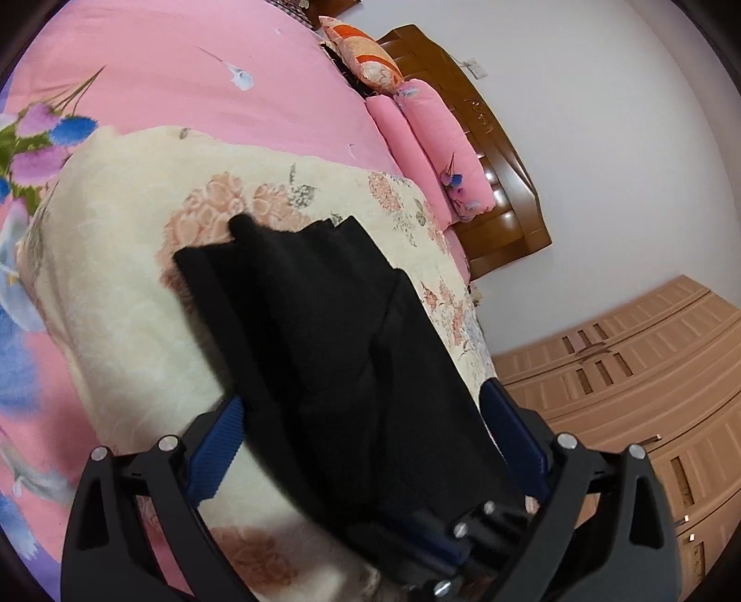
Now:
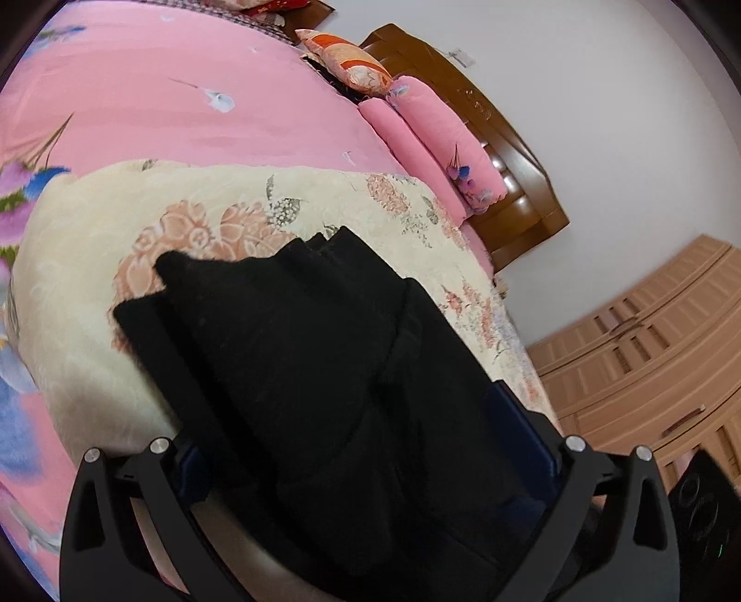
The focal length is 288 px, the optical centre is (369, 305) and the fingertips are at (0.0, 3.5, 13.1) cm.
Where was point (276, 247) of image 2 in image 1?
[295, 225]
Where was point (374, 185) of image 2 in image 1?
[374, 183]
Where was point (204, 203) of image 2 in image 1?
[242, 178]
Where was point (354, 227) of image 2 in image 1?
[358, 218]
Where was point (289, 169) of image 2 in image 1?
[306, 158]
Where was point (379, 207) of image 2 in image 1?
[377, 203]
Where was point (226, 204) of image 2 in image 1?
[259, 183]
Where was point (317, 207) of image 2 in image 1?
[328, 197]
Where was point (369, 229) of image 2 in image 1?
[367, 222]
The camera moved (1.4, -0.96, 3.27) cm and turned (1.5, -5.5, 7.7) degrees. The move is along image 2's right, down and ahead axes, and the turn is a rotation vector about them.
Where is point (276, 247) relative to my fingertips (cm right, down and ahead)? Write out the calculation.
Match in image 1: (295, 225)
Lens distortion: small
With the camera's turn undone = (295, 225) rotated by (-1.5, 5.5, -7.7) degrees = (315, 243)
Shift in x = 315 − 276 = 39 px
Pixels from centre = 315 − 369 = -54 px
Depth = (focal length × move right − pixels from centre × move ahead) / shift = (288 × 1.4 − (-54) × 3.27) / 39 = (403.2 − (-176.58)) / 39 = 579.78 / 39 = 14.9 cm
Right of the camera ≈ -5.1 cm
Down from the camera ≈ -3.2 cm
Offset = (right, down, depth) − fingertips = (-5.1, -3.2, 14.9) − (0.0, 3.5, 13.1) = (-5.1, -6.7, 1.8) cm
Between the fingers? no
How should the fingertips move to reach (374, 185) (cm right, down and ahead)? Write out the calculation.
Match in image 1: (374, 183)
Lens distortion: too large to triangulate
Depth ≈ 32.3 cm
Right of the camera ≈ 0.6 cm
Down from the camera ≈ -14.3 cm
Offset = (right, down, depth) − fingertips = (0.6, -14.3, 32.3) − (0.0, 3.5, 13.1) = (0.6, -17.8, 19.2) cm
Between the fingers? no
